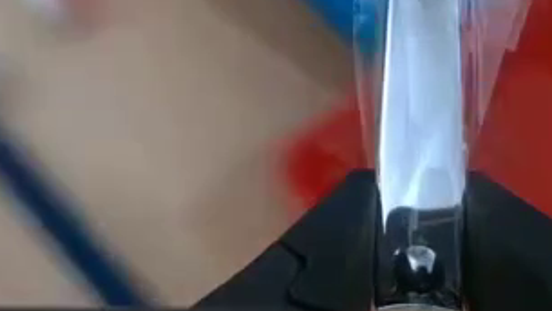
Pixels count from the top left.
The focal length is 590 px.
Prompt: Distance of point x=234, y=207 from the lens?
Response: About 8.2 inches.

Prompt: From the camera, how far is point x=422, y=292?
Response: About 3.5 inches.

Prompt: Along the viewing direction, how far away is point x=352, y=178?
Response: About 3.9 inches.

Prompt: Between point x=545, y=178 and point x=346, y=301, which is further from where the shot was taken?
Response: Point x=545, y=178.

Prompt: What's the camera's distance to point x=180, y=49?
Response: About 8.8 inches.

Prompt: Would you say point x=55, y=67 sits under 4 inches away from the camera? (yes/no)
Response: No.

